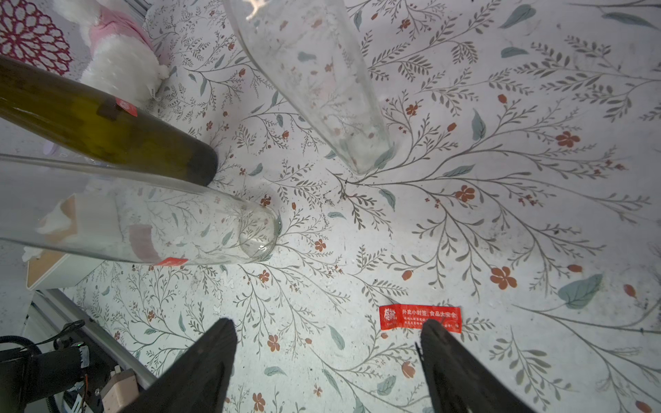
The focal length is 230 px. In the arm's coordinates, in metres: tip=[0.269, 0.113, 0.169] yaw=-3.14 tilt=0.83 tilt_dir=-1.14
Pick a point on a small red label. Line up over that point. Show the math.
Small red label: pixel (122, 104)
Spot straight below the gripper: (393, 296)
Offset right in the picture ≈ -0.279 m
Offset up in the picture ≈ 0.199 m
Picture right, in the arm's axes = (cos(yaw), sin(yaw)) = (cos(-3.14), sin(-3.14)) = (-1.000, -0.002)
Picture up, in the arm's axes = (-sin(yaw), cos(yaw)) = (0.002, -1.000)
Move = offset right × picture right + offset up × picture up = -0.279 × (-1.000, -0.002) + 0.199 × (0.002, -1.000) = (0.279, -0.198) m
Target = tip + move = (0.269, 0.113) + (0.279, -0.198) = (0.548, -0.085) m
Length of the move = √(0.279² + (-0.198)²) = 0.342 m
Lined up already (within 0.02 m)? 0.342 ≥ 0.02, so no
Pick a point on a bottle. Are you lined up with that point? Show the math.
Bottle: pixel (72, 114)
Spot straight below the gripper: (393, 296)
Offset right in the picture ≈ -0.286 m
Offset up in the picture ≈ 0.166 m
Picture right, in the arm's axes = (cos(yaw), sin(yaw)) = (cos(-3.14), sin(-3.14)) = (-1.000, -0.002)
Picture up, in the arm's axes = (-sin(yaw), cos(yaw)) = (0.002, -1.000)
Move = offset right × picture right + offset up × picture up = -0.286 × (-1.000, -0.002) + 0.166 × (0.002, -1.000) = (0.286, -0.165) m
Target = tip + move = (0.269, 0.113) + (0.286, -0.165) = (0.555, -0.052) m
Length of the move = √(0.286² + (-0.165)²) = 0.330 m
Lined up (within 0.02 m)? 0.330 ≥ 0.02, so no
